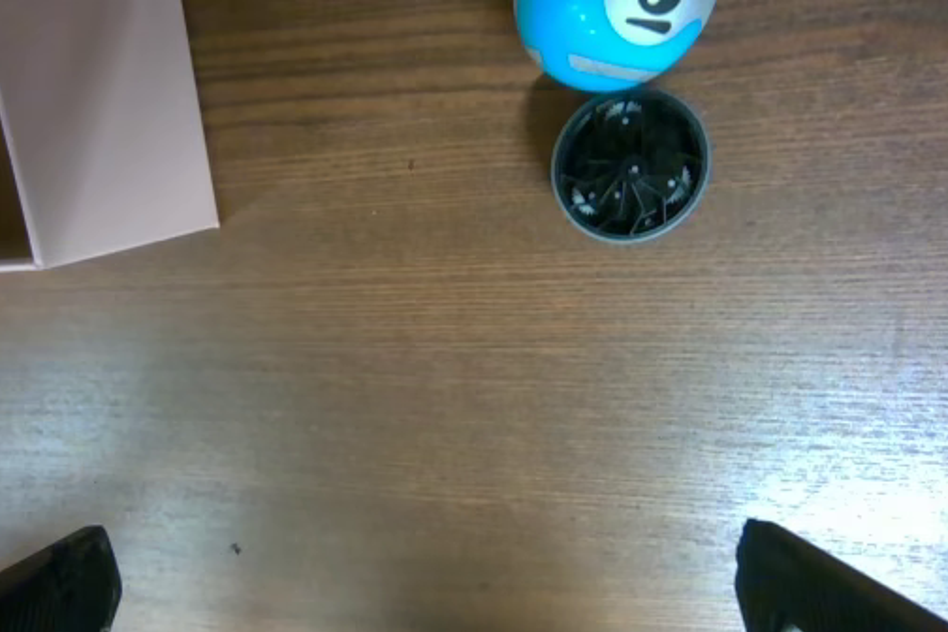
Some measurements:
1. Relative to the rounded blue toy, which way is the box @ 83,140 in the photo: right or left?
left
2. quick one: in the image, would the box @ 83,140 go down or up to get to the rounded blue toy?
up
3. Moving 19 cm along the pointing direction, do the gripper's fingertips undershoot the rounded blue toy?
nope
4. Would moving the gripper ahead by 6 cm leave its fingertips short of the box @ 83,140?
yep
